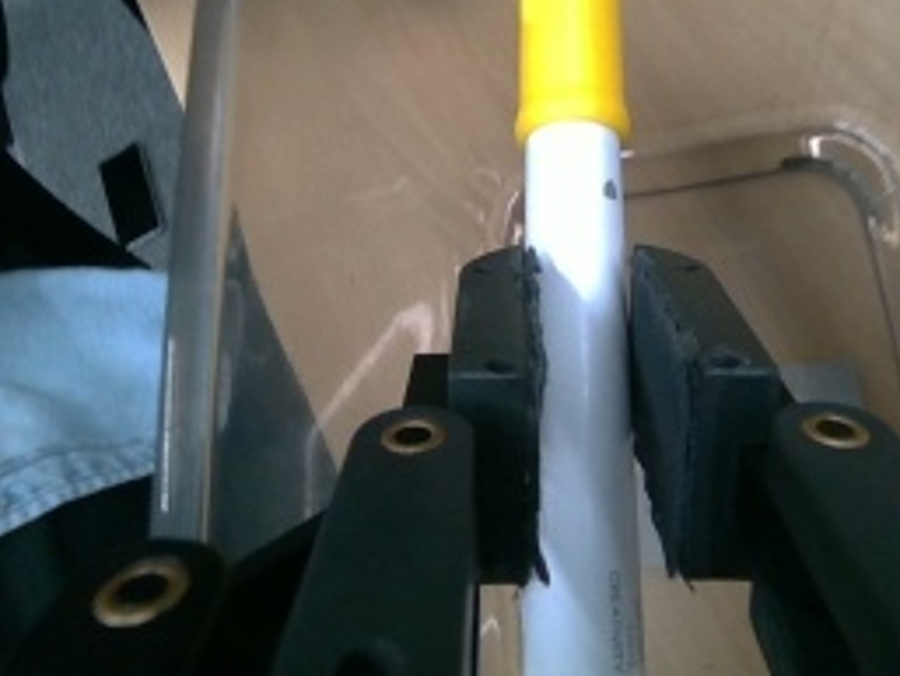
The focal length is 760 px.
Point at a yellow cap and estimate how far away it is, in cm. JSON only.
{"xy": [572, 8], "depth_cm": 10.2}
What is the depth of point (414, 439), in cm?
7.0
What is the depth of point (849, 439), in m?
0.068
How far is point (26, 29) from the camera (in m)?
1.174
